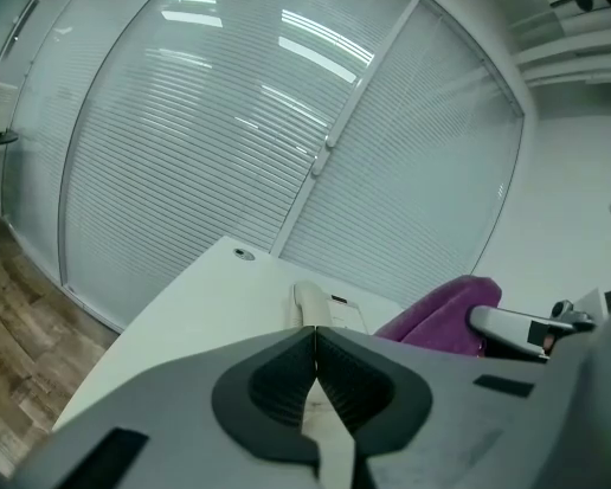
The distance between the camera and point (197, 186) comes out to 551 millimeters.
Between point (304, 85) and point (208, 160), the distance is 413 millimeters.
From the lens, point (295, 84) is about 484 millimeters away.
Of the two, point (404, 307) and point (173, 237), the one nearest the camera is point (173, 237).
The picture puts point (222, 129) at a depth of 506 millimeters.
Point (304, 85) is at a depth of 488 millimeters.
From the viewpoint of this photo, point (208, 160) is 531 millimeters away.
